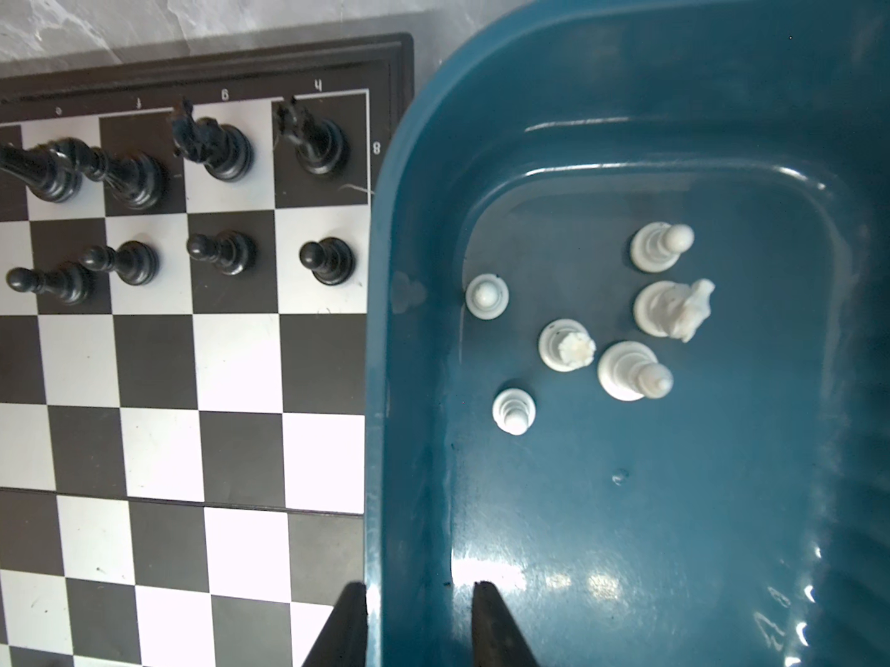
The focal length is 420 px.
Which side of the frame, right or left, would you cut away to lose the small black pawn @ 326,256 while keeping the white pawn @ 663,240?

Left

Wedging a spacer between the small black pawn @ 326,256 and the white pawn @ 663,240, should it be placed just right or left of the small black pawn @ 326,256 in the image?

Right

